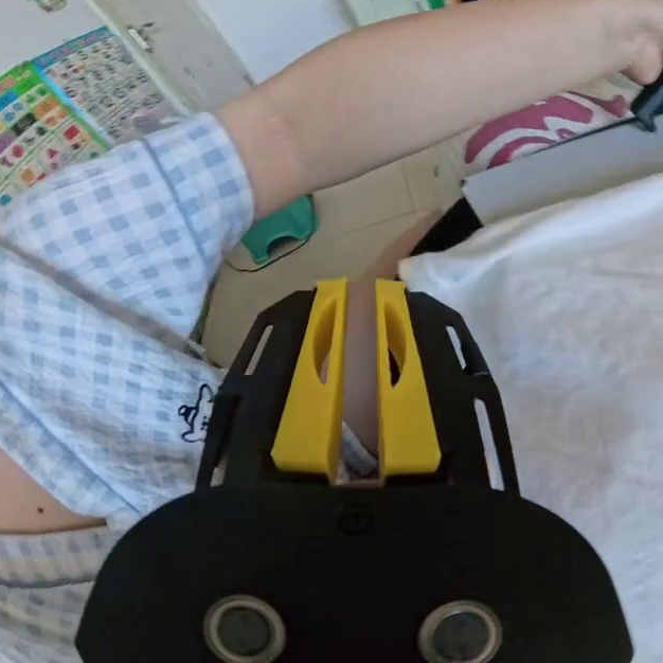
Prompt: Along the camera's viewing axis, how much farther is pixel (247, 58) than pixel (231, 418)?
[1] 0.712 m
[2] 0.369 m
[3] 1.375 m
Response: [3]

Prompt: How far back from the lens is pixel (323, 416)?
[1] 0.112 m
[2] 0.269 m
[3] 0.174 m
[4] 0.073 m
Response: [4]

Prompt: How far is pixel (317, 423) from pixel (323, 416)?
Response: 0.002 m

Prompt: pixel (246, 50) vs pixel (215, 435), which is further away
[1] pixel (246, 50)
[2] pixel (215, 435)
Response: [1]

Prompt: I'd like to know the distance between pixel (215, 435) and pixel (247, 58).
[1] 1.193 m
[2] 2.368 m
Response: [2]

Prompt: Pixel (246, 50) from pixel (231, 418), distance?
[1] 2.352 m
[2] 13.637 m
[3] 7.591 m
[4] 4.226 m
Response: [1]

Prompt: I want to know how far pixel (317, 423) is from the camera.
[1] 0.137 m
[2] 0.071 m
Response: [2]

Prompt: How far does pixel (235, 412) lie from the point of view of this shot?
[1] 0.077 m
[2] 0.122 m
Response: [1]

